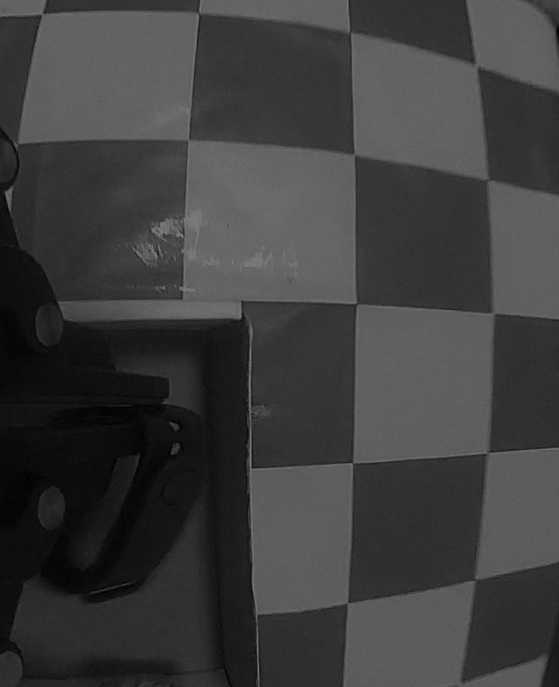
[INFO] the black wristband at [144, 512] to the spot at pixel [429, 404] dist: 185 millimetres
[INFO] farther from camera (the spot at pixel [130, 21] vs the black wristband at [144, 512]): the spot at pixel [130, 21]
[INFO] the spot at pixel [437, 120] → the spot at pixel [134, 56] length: 163 millimetres
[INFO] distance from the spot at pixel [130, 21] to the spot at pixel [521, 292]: 257 millimetres
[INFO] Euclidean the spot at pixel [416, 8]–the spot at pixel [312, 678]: 394 millimetres
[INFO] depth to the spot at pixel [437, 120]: 266 millimetres
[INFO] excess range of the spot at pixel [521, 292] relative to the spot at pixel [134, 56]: 51 millimetres
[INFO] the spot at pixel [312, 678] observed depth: 247 millimetres
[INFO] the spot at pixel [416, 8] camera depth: 265 millimetres
